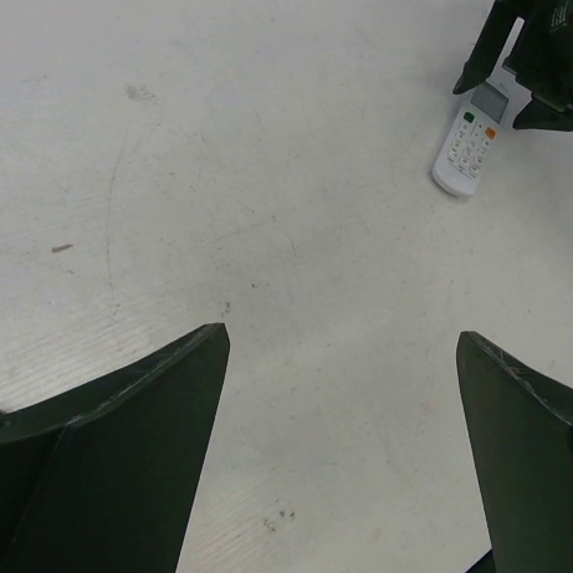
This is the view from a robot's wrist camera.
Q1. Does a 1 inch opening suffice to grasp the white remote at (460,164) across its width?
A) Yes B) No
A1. B

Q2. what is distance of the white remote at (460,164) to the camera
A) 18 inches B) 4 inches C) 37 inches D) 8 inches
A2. A

